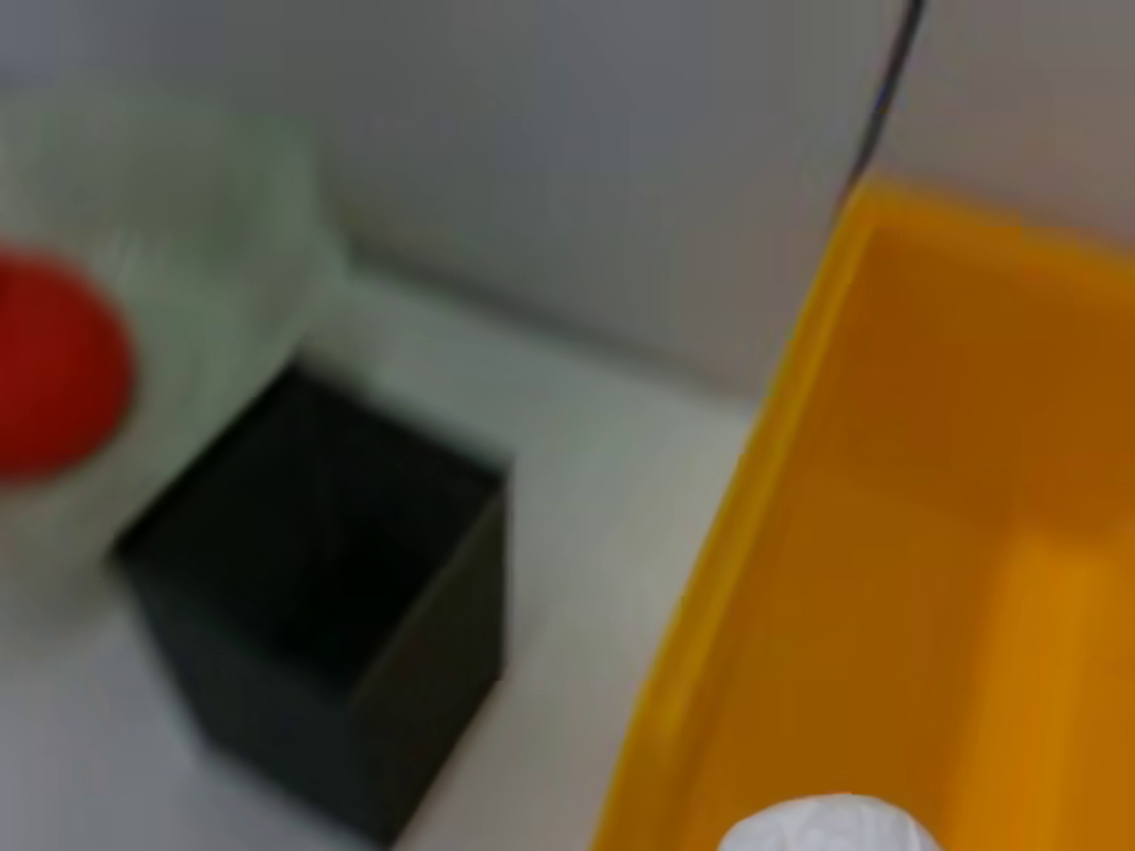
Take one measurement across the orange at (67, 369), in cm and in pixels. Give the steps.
Physical size: about 7.0 cm
Edge pixels: (67, 268), (67, 467)
Apparent size = 467 - 268 = 199 px
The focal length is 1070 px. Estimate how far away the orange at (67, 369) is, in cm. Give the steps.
Depth = focal length * physical size / apparent size = 1070 * 7.0 / 199 = 37.6 cm
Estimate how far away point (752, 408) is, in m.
0.428
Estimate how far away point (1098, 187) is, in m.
0.325
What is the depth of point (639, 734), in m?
0.249
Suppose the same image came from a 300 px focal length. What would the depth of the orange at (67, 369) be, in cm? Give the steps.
Depth = focal length * physical size / apparent size = 300 * 7.0 / 199 = 10.6 cm
